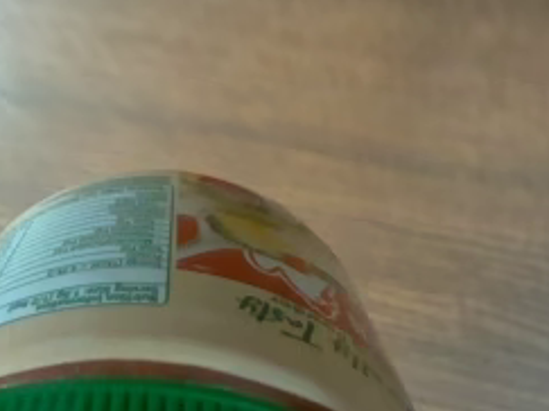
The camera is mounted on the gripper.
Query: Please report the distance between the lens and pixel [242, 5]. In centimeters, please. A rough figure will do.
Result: around 23 cm
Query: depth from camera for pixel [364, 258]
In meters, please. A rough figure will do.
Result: around 0.24 m
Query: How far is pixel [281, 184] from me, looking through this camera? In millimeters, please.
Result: around 238 mm
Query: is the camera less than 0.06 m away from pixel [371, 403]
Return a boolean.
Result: false
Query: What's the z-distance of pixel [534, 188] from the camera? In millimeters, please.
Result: around 235 mm
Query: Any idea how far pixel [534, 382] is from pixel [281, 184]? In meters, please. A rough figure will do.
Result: around 0.10 m
